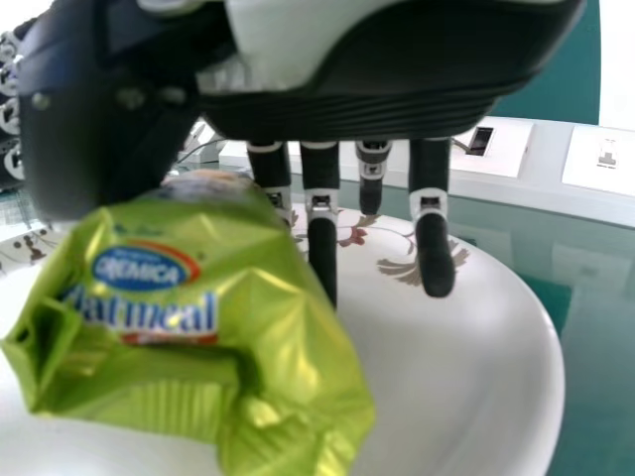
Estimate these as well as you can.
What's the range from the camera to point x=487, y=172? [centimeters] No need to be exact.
About 40 centimeters.
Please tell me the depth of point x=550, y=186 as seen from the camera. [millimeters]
About 358 millimeters.
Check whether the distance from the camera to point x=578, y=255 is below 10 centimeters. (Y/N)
N.
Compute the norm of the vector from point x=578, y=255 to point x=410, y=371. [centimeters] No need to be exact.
About 20 centimeters.
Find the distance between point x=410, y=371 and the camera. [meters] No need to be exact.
About 0.12 meters.
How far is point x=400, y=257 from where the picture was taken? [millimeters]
About 211 millimeters.
